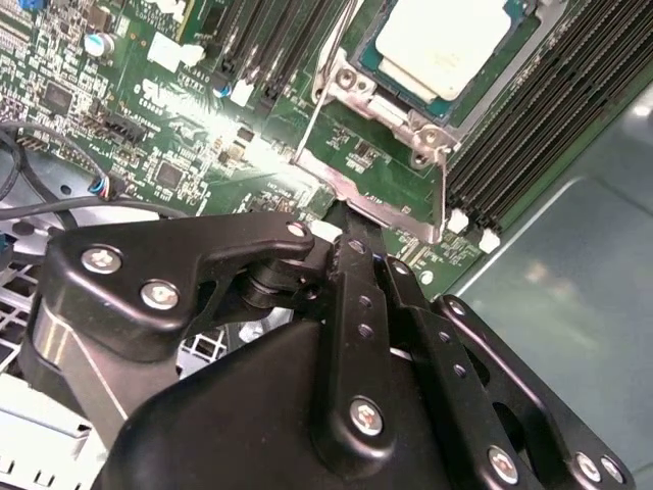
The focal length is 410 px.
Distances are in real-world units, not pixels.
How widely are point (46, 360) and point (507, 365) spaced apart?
0.10m

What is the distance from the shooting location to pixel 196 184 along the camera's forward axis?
0.672 ft

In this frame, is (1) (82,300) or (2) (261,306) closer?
(1) (82,300)

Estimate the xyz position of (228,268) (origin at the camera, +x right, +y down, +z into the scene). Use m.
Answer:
(-0.022, 0.006, 0.093)

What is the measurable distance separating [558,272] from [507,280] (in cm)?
2.8

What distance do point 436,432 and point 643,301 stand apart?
107 mm

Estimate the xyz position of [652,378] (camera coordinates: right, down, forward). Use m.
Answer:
(0.100, 0.041, 0.121)

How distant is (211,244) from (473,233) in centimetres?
14.4

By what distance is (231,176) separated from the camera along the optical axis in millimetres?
202

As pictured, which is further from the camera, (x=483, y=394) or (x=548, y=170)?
(x=548, y=170)

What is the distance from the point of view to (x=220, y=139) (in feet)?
0.63

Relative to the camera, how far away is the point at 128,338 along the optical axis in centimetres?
6.4

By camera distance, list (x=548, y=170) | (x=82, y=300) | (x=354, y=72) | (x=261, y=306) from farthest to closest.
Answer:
(x=548, y=170) → (x=354, y=72) → (x=261, y=306) → (x=82, y=300)

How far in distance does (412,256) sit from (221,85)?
12.9 cm

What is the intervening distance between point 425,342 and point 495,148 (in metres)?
0.13

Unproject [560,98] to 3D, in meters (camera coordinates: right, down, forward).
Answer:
(0.104, -0.064, 0.177)

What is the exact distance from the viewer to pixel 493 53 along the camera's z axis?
6.62 inches

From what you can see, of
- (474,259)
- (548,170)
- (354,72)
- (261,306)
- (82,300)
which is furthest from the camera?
(474,259)

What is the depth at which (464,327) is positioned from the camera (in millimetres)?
112

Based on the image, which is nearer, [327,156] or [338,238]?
[338,238]

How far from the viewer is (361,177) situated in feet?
0.66

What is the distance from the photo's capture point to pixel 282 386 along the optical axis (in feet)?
0.22

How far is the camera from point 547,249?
0.18 m
